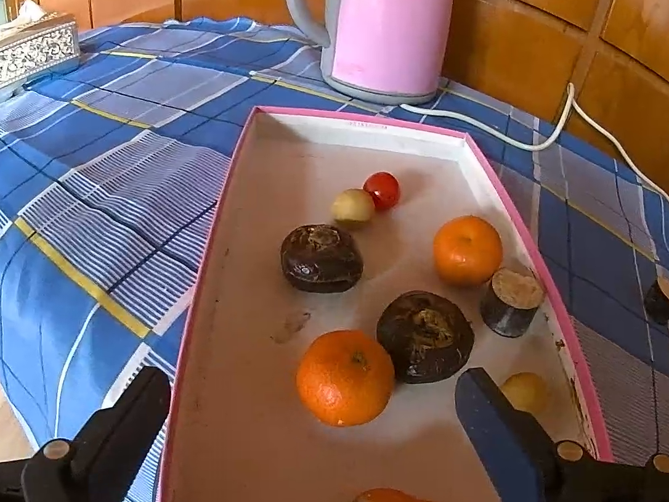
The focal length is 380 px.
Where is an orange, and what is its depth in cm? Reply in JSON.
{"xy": [344, 378], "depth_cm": 13.5}
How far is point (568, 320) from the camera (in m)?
0.171
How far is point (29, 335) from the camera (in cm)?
18.8
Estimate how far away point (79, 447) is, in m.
0.066
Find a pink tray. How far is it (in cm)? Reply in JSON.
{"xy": [198, 300], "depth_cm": 16.4}
